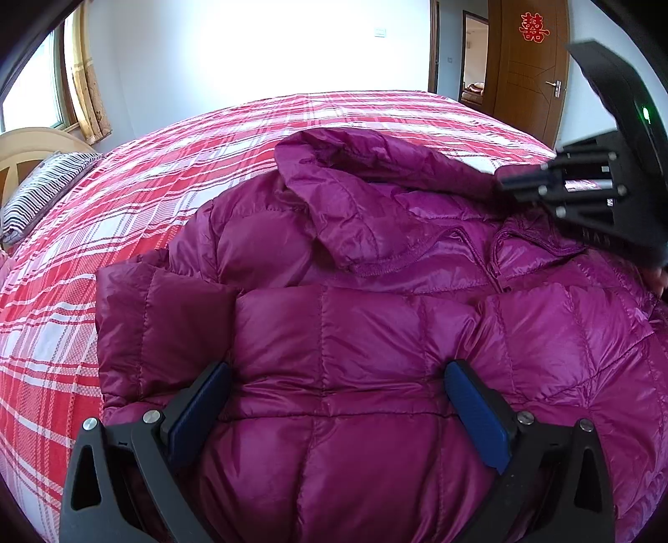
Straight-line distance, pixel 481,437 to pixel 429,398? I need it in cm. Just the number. 2.9
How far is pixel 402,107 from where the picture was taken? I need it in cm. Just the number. 53.1
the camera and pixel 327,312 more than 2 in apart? Yes.
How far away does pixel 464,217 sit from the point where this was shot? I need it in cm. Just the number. 16.2
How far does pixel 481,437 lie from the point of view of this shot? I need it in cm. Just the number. 6.6
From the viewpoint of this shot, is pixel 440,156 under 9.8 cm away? No.
